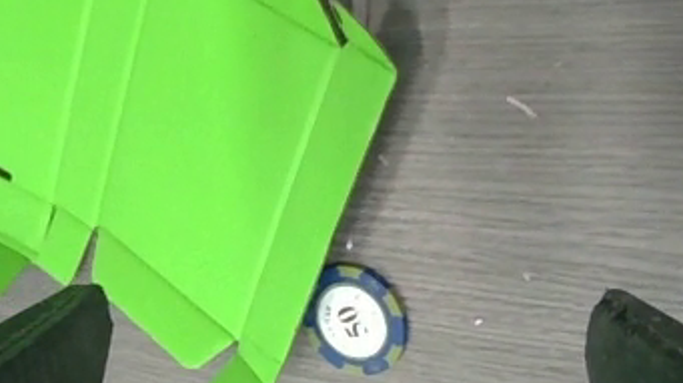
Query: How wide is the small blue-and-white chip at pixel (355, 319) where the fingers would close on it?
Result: It's about 0.037 meters across.
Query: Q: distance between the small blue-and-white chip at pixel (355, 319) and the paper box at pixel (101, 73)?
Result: That's roughly 0.130 meters.
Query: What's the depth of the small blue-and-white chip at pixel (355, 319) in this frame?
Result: Looks like 0.293 meters.
